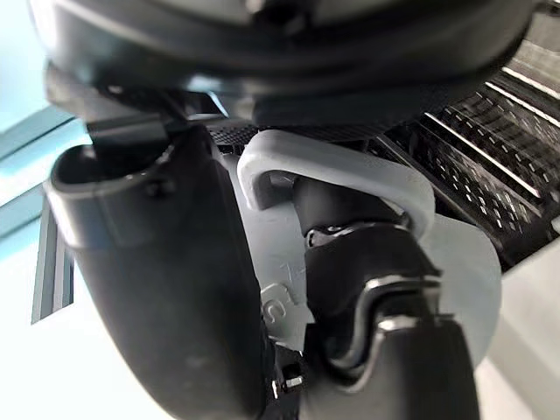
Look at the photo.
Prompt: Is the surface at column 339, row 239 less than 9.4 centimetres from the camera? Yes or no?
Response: yes

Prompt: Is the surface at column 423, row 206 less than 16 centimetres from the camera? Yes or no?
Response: yes

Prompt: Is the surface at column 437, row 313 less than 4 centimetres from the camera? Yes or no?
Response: no

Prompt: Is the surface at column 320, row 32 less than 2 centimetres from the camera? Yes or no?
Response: no

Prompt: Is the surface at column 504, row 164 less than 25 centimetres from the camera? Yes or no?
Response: no

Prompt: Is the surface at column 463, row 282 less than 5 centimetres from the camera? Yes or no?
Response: no

